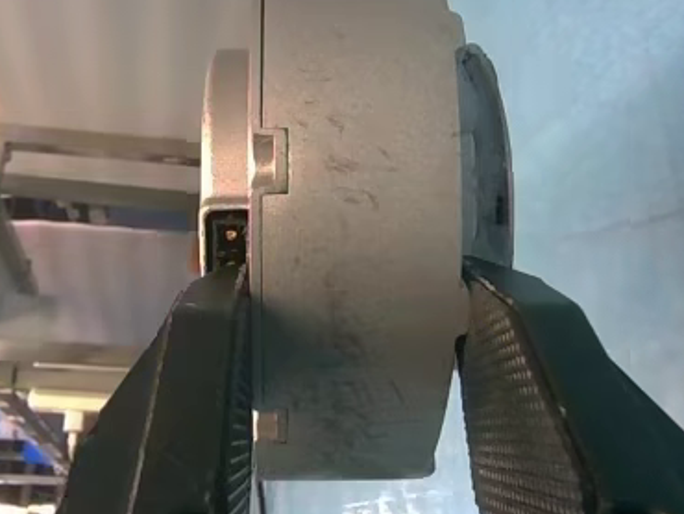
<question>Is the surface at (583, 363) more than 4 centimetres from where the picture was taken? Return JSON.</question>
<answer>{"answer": true}</answer>
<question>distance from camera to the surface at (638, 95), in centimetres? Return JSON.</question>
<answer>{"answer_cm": 21.5}</answer>
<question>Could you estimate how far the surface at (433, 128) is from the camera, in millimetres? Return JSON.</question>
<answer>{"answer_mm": 91}</answer>
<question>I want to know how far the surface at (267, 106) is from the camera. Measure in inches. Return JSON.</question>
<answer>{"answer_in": 3.6}</answer>
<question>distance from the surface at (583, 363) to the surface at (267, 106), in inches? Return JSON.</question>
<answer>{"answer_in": 1.8}</answer>
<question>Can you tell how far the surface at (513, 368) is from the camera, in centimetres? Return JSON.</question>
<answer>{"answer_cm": 7.8}</answer>
